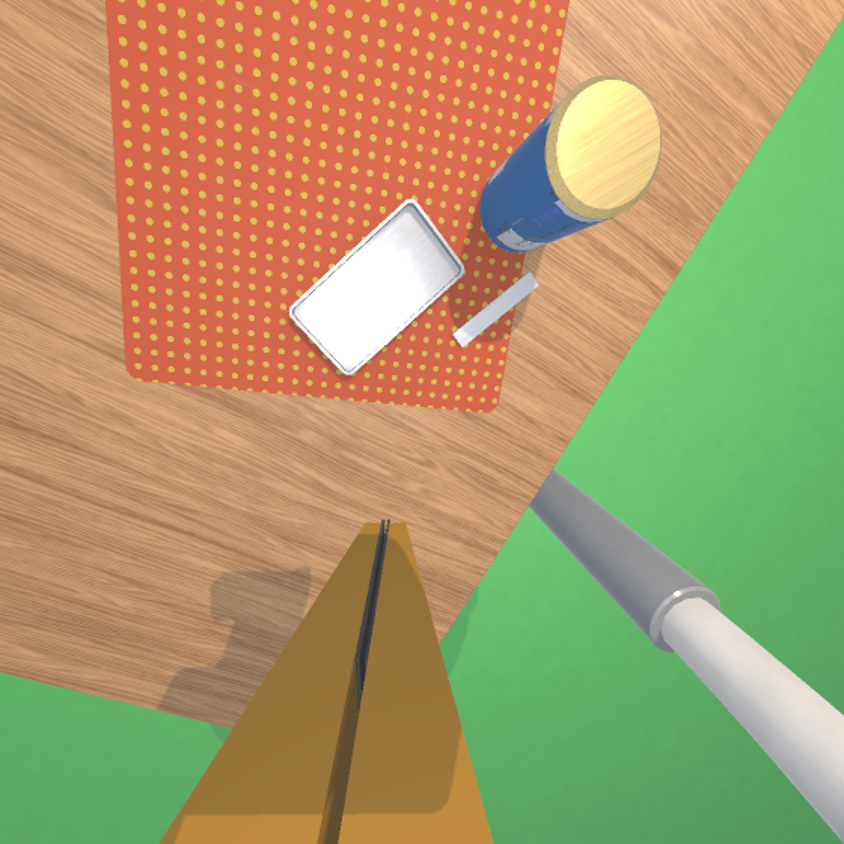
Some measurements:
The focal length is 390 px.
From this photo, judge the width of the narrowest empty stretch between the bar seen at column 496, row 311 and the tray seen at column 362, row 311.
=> 3.2 centimetres
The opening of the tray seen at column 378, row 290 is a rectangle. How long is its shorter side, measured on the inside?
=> 6.5 centimetres
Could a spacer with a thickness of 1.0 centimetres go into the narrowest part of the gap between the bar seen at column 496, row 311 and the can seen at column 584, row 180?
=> yes
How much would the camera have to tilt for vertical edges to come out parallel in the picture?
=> 73°
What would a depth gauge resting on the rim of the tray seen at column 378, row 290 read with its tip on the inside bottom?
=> 0.9 centimetres
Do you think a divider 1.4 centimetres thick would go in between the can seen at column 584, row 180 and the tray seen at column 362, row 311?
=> yes
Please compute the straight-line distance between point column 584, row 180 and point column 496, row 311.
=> 13.5 centimetres
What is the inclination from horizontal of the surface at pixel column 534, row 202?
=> 90°
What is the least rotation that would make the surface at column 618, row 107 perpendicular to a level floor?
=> 90°
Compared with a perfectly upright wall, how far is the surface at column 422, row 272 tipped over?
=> 90°
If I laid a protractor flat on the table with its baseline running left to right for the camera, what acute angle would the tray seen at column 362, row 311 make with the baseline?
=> 41°
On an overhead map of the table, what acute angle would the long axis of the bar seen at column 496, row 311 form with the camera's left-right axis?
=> 38°
